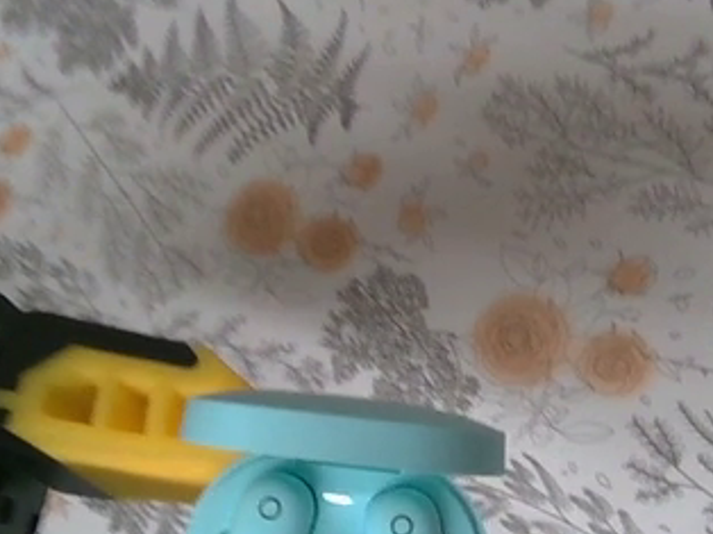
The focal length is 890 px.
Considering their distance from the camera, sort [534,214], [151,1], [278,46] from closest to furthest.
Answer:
[534,214], [278,46], [151,1]

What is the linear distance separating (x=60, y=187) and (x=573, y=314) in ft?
0.97

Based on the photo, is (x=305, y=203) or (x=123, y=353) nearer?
(x=123, y=353)

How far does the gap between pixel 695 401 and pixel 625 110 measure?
5.37 inches

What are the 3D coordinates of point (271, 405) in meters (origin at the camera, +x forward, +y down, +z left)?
(0.149, 0.023, 0.014)

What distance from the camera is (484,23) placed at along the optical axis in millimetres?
442

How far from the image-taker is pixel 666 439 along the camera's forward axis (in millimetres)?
350

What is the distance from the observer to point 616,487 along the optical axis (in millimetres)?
351

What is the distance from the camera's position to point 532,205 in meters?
0.40

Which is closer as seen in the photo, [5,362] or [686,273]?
[5,362]

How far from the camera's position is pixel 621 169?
393 millimetres

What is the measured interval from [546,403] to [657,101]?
0.482 ft

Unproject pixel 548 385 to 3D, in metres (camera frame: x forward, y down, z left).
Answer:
(0.374, 0.050, -0.082)

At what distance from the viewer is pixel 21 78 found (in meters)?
0.54

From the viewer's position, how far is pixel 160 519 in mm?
417

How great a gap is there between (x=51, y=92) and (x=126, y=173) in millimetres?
84

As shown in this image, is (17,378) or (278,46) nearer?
(17,378)

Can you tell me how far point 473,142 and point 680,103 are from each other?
0.10 m

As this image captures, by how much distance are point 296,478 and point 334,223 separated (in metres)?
0.27

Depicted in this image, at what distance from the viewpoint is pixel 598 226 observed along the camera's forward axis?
1.275 feet

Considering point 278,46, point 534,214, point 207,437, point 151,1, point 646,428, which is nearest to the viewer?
point 207,437

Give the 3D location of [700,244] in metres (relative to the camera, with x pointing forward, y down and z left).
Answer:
(0.371, -0.010, -0.147)

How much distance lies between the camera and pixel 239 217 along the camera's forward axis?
1.496 feet
